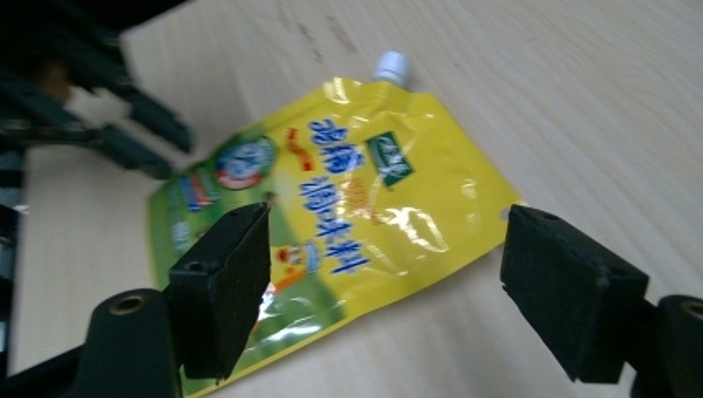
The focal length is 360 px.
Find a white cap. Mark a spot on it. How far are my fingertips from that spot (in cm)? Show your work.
Where the fingertips would meet: pixel (379, 219), depth ≈ 11.2 cm
White cap: pixel (392, 72), depth ≈ 23.0 cm
Forward = object depth - fingertip depth = 23.0 - 11.2 = 11.8 cm
Right of the fingertips ≈ 1.7 cm
Down from the fingertips ≈ -8.7 cm
Straight-line distance = sqrt(forward^2 + right^2 + down^2) = sqrt(11.8^2 + 1.7^2 + (-8.7)^2) = 14.8 cm
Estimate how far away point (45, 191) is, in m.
0.289
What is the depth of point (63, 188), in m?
0.286
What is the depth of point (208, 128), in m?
0.278
